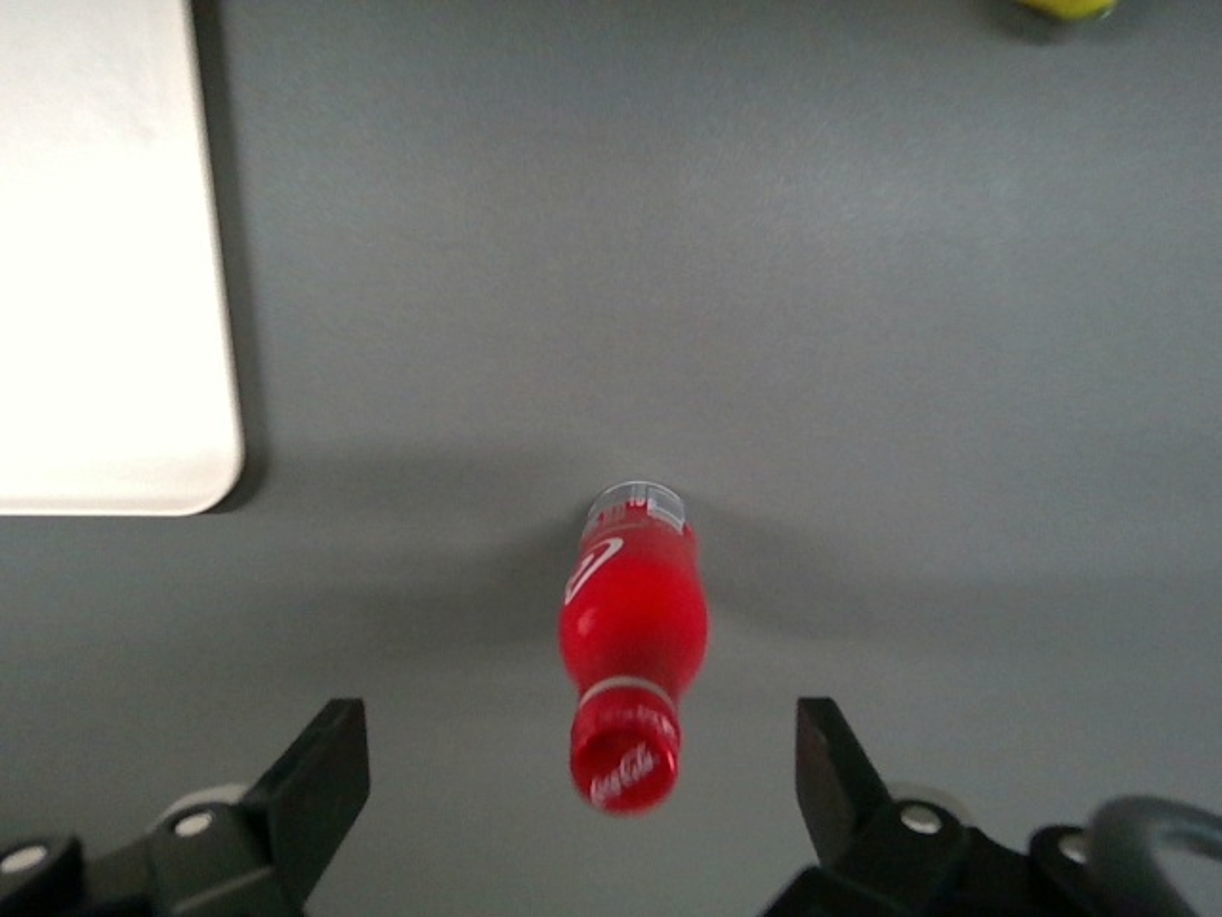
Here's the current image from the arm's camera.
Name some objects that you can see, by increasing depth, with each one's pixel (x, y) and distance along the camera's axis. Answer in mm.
1. red coca-cola bottle: [632, 619]; 224 mm
2. white rectangular tray: [119, 394]; 342 mm

